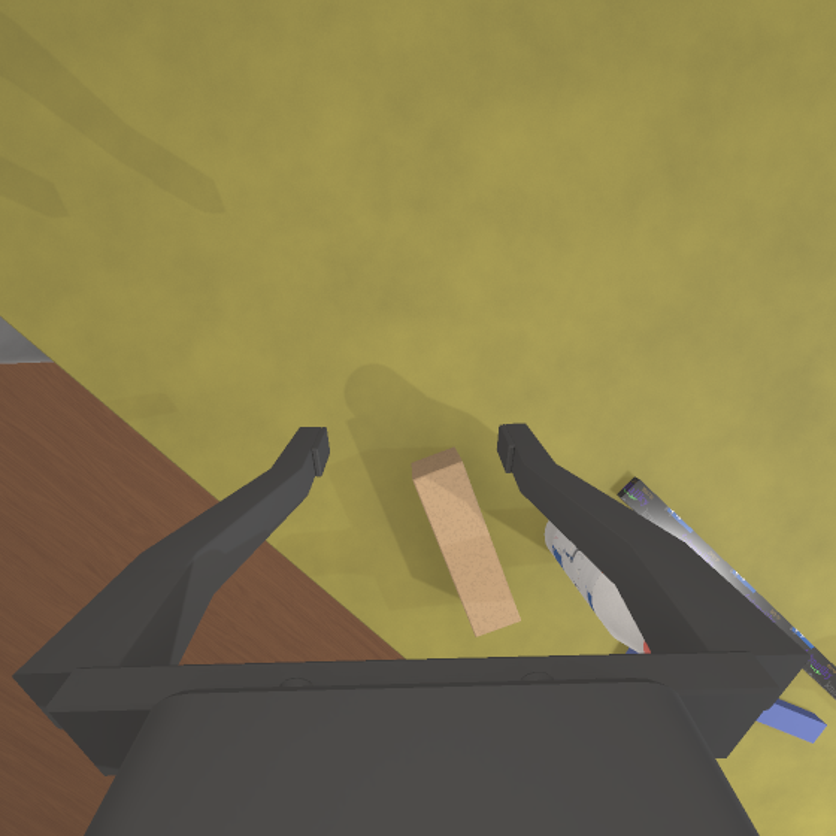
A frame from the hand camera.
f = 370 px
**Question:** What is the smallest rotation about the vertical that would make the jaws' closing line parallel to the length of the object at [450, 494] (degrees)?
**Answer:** 70°

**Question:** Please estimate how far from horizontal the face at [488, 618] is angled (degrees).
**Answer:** 0°

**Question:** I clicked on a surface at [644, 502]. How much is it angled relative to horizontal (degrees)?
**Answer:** 0°

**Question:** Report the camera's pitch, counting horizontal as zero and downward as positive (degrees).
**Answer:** 79°

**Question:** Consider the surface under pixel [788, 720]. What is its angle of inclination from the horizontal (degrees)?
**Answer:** 1°

